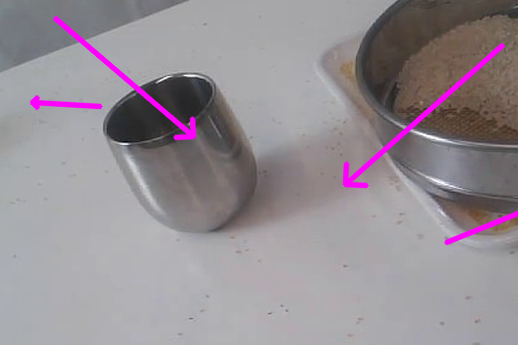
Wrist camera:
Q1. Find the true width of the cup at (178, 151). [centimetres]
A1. 7.1 centimeters

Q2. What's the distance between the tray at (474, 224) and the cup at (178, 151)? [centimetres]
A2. 16.1 centimeters

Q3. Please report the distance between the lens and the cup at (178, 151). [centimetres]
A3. 32.0 centimeters

